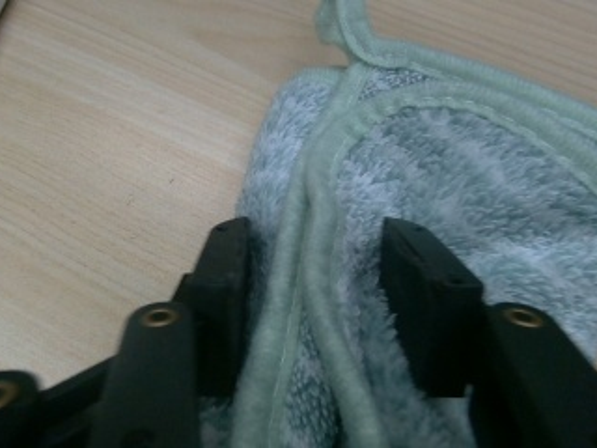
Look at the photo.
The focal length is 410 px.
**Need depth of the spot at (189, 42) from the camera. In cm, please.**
Approximately 16.3 centimeters.

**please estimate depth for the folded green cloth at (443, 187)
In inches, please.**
About 4.5 inches.

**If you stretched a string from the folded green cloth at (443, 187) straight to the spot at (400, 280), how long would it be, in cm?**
They're about 4.0 centimeters apart.

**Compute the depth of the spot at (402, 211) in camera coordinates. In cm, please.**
10.9 centimeters.

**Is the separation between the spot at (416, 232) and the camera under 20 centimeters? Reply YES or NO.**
YES

